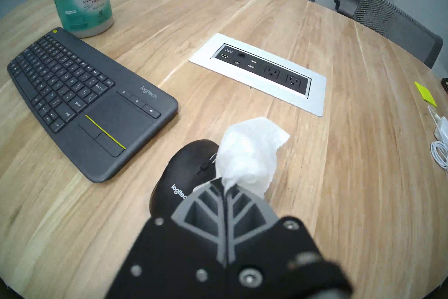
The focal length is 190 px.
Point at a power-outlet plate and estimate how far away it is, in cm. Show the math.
Position in the image: (230, 54)
Edges: (220, 50), (307, 86)
Apparent span = √((307 − 220)² + (86 − 50)²) = 94 px
Physical span ≈ 17.9 cm
Distance = focal length × physical span ÷ apparent span = 190 × 17.9 ÷ 94 = 36.2 cm
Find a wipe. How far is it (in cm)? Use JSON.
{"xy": [246, 157], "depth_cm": 12.8}
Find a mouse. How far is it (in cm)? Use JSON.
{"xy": [191, 168], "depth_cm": 17.9}
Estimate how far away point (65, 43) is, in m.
0.29
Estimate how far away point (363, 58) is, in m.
0.45
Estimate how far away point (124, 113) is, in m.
0.23
